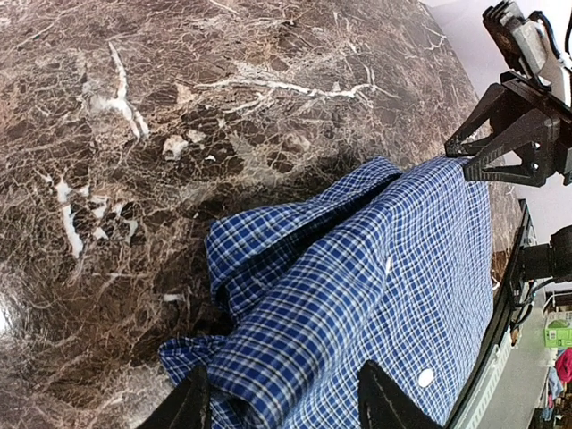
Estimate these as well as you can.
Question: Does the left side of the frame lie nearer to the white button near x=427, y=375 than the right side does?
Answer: no

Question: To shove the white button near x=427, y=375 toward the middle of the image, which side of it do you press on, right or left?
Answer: right

